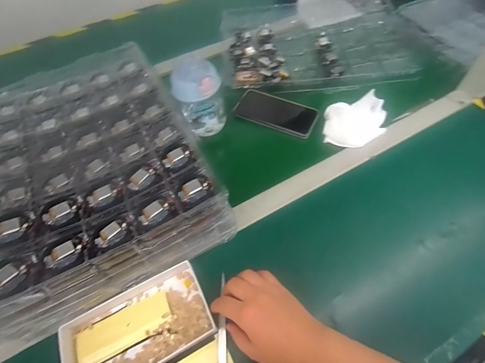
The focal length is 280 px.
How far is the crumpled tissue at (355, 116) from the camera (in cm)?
53.5
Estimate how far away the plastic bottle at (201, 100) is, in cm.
49.2
